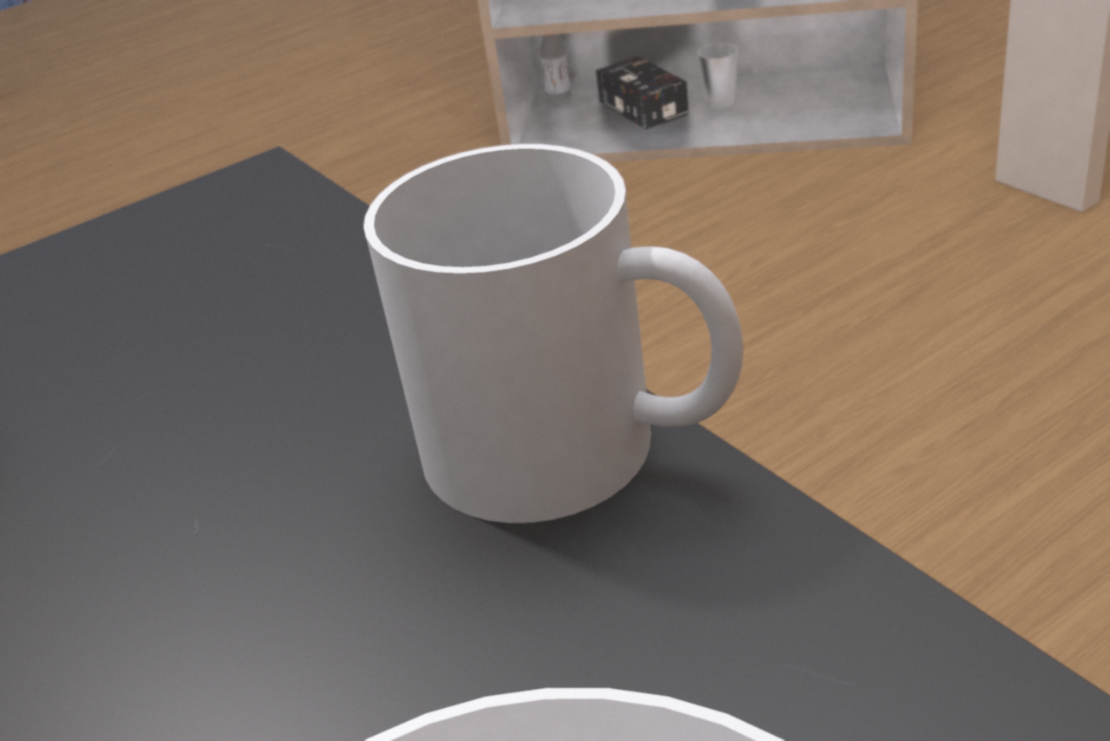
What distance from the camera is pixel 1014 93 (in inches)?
72.06

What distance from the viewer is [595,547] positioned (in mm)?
401

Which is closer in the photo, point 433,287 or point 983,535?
point 433,287

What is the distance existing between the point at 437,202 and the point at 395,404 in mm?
90

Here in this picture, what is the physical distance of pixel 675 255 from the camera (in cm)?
37.8

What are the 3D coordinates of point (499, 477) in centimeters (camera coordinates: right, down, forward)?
(-1.8, 3.5, 40.5)

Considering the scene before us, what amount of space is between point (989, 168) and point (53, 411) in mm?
1744

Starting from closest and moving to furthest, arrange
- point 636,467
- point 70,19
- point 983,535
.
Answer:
point 636,467, point 983,535, point 70,19

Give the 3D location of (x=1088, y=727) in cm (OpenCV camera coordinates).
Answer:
(13.8, 9.2, 32.4)

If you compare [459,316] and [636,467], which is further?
[636,467]

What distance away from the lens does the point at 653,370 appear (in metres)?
1.64

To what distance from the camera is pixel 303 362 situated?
511 mm

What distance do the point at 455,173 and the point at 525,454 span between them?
0.328 feet

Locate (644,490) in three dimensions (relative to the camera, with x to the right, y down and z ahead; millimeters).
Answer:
(30, 40, 421)

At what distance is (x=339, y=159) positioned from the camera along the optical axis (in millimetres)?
2305

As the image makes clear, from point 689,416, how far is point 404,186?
0.396ft

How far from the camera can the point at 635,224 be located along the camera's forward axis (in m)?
1.97

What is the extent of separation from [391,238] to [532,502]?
0.10 meters

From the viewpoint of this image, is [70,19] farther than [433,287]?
Yes

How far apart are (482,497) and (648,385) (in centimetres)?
121.5

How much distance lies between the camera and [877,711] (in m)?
0.34

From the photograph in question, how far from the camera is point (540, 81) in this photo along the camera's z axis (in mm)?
2406

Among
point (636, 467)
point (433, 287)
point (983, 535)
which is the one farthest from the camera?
point (983, 535)
